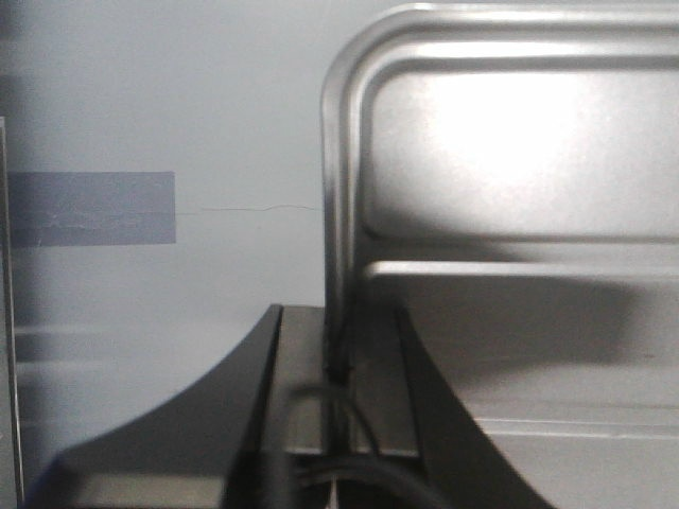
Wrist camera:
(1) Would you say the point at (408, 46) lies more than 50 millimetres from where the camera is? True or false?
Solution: True.
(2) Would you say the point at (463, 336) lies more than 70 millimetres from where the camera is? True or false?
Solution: True.
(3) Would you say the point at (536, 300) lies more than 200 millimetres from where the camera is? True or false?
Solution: False.
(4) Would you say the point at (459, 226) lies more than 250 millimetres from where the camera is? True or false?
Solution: False.
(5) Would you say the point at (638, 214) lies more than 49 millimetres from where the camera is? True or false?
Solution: True.
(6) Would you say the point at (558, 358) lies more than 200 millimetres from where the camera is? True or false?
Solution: False.
